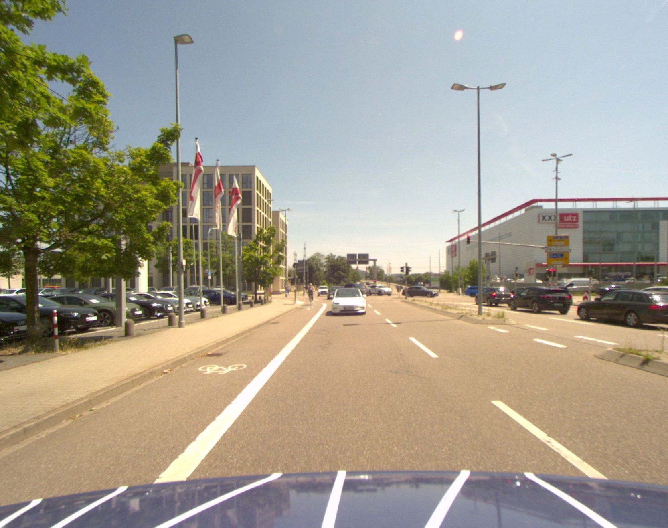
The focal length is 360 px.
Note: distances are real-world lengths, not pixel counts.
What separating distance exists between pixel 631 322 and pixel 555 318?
3.87 m

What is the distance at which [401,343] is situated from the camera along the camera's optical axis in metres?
10.2

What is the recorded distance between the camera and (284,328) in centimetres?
1492

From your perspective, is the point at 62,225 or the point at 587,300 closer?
the point at 62,225

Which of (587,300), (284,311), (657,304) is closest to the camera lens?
(657,304)

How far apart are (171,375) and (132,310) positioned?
979 cm

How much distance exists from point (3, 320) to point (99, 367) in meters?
4.85

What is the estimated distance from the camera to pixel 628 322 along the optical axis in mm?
13626

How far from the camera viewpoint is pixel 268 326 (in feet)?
52.1

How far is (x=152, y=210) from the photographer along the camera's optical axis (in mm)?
9147

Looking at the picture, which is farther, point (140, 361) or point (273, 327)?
point (273, 327)

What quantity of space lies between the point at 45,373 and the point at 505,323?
1335cm

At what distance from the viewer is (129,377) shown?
21.5ft

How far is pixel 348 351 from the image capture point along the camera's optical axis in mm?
9235

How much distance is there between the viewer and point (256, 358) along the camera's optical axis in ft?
28.6

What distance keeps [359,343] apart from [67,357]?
706cm

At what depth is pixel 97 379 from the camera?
21.0 ft

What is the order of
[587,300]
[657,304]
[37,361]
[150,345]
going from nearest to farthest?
[37,361], [150,345], [657,304], [587,300]

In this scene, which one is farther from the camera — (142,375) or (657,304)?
(657,304)

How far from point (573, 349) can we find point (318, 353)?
6.15 metres

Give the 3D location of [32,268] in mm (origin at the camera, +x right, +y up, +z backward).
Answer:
(-7298, -145, -9042)

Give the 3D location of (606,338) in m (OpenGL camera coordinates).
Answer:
(8.22, -2.25, -10.68)

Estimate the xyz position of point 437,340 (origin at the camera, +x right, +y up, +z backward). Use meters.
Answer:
(3.07, -2.26, -10.58)
